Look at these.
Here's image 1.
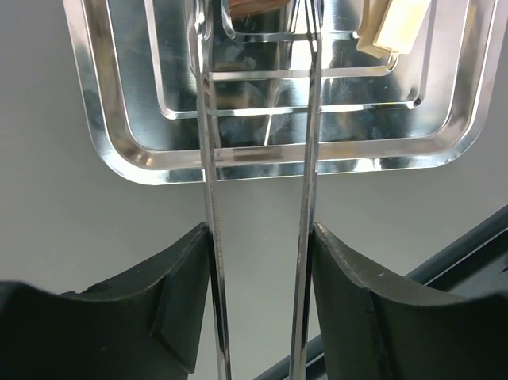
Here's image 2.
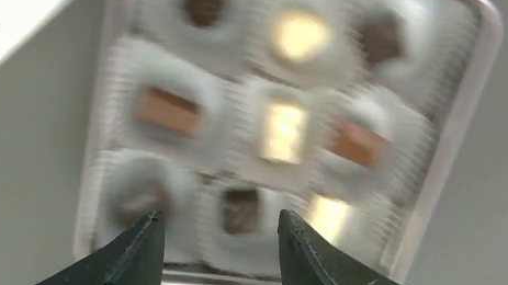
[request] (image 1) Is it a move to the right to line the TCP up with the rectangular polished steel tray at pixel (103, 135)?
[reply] No.
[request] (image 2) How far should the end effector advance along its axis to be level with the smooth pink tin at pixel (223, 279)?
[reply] Roughly 0.037m.
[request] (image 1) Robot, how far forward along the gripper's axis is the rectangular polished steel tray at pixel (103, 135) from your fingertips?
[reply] 0.067m forward.
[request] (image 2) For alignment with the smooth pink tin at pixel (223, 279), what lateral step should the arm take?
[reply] 0.002m to the right, approximately.
